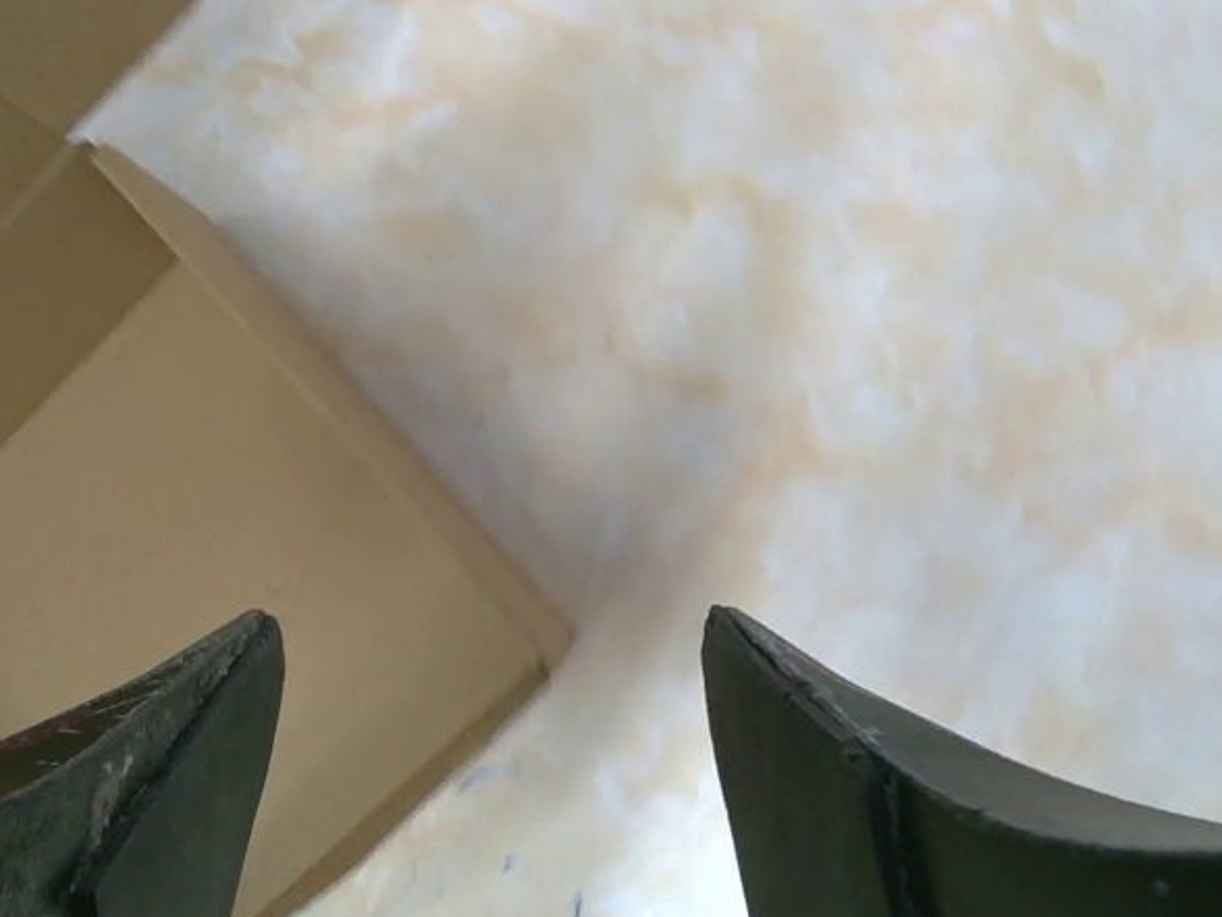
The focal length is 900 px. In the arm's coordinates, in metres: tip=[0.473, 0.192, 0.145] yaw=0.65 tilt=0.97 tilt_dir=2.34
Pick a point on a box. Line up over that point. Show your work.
Box: at (11, 448)
Where the gripper would land: (568, 609)
Offset right in the picture ≈ -0.192 m
Offset up in the picture ≈ 0.054 m
Picture right, in the arm's axes = (cos(yaw), sin(yaw)) = (cos(0.65), sin(0.65)) = (0.796, 0.605)
Picture up, in the arm's axes = (-sin(yaw), cos(yaw)) = (-0.605, 0.796)
Move = offset right · picture right + offset up · picture up = -0.192 · (0.796, 0.605) + 0.054 · (-0.605, 0.796) = (-0.186, -0.073) m
Target = tip + move = (0.473, 0.192) + (-0.186, -0.073) = (0.287, 0.119) m
Distance to move = √((-0.186)² + (-0.073)²) = 0.200 m
Lined up before moving (within 0.02 m)? 0.200 ≥ 0.02, so no
